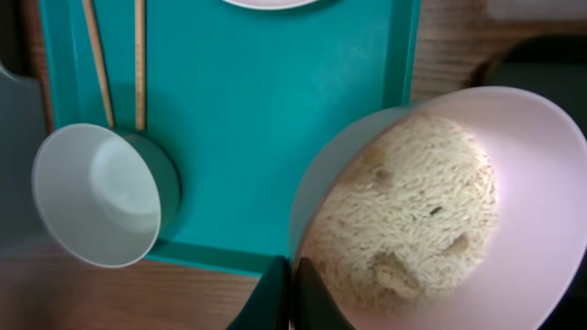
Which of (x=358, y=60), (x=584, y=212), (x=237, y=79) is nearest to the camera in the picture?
(x=584, y=212)

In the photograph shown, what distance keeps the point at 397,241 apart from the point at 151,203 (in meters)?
0.230

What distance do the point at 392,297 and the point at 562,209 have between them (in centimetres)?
7.7

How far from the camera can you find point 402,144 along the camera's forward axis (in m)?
0.121

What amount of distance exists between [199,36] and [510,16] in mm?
226

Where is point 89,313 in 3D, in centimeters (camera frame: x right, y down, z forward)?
(-22.9, 17.0, 33.5)

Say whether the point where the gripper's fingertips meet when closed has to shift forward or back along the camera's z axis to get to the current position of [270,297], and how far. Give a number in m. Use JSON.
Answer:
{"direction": "back", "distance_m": 0.028}

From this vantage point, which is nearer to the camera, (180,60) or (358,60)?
(358,60)

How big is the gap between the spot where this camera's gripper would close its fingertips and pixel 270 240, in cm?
17.6

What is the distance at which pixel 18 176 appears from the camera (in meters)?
0.274

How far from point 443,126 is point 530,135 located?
0.030m

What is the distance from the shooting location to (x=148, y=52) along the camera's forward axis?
25.2 cm

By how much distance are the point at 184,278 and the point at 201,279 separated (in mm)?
19

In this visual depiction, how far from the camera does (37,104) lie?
0.285 metres

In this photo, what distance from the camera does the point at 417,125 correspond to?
0.119 meters

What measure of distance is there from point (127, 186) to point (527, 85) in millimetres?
336

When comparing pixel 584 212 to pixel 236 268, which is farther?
pixel 236 268

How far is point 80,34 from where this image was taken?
0.263 meters

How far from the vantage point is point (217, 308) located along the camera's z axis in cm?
29.8

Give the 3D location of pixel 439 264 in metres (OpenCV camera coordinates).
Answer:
(0.069, 0.047, 0.137)

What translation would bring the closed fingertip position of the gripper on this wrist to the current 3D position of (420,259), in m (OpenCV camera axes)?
(0.060, 0.009, 0.041)

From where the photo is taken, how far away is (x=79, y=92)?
0.275m

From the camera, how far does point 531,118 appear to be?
105 mm

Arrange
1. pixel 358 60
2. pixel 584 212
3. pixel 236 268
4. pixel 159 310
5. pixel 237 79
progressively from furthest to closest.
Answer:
1. pixel 159 310
2. pixel 236 268
3. pixel 237 79
4. pixel 358 60
5. pixel 584 212

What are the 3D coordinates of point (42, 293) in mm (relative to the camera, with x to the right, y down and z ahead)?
(-290, 152, 344)

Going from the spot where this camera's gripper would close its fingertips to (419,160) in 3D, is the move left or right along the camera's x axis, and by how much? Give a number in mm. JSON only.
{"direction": "right", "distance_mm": 54}

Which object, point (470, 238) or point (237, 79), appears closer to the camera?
point (470, 238)
